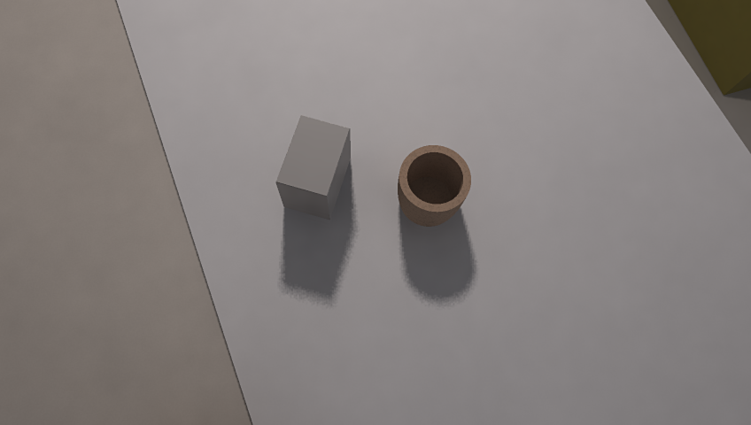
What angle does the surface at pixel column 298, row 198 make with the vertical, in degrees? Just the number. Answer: 0
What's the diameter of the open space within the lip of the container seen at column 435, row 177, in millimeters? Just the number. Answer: 32
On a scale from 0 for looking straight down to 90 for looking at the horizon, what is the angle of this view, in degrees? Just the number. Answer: 20
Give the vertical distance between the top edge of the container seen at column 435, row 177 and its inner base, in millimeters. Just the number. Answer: 31
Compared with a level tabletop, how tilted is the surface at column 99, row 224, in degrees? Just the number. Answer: 0
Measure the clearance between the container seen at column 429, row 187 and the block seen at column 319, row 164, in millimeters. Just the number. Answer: 33
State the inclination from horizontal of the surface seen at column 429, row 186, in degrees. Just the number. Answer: 0
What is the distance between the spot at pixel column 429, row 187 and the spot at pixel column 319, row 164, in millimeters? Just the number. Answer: 76
